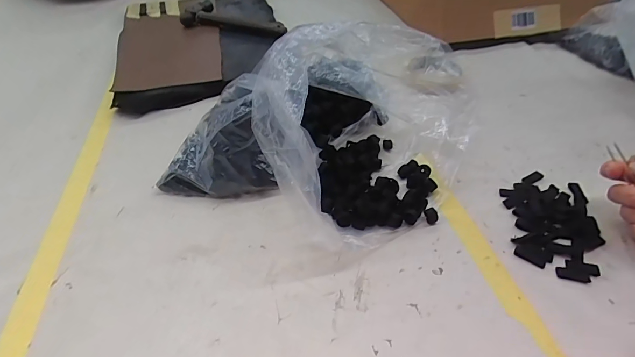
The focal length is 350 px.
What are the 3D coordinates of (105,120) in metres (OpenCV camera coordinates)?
(-0.285, -0.078, 0.475)

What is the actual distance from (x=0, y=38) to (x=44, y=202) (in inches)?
19.23

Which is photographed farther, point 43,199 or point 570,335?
point 43,199

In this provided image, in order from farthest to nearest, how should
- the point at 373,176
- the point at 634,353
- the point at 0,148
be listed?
the point at 0,148
the point at 373,176
the point at 634,353

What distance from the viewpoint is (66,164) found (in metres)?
0.419

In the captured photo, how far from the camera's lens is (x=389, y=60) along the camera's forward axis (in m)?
0.393

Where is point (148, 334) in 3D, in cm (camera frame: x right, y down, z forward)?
(-13.1, 12.1, 27.4)

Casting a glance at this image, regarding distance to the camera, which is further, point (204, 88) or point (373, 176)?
point (204, 88)

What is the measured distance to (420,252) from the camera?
0.331 meters

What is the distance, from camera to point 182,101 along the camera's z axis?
498 millimetres

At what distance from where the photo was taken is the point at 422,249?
33.4 cm

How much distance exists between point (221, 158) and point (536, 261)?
310mm

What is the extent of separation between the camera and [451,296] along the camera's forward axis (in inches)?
11.78

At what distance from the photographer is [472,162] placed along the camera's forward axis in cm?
40.7

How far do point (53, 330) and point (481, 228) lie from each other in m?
0.386

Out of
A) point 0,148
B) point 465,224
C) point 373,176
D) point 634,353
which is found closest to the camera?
point 634,353

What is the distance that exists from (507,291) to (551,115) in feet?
1.025

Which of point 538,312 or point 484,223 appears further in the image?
point 484,223

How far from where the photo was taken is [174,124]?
18.26 inches

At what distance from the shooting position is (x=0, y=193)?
1.280ft

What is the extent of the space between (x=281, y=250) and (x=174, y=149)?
0.186 m

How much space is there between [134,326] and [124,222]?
117 mm

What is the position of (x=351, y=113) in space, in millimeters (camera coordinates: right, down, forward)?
(43, -82, 444)
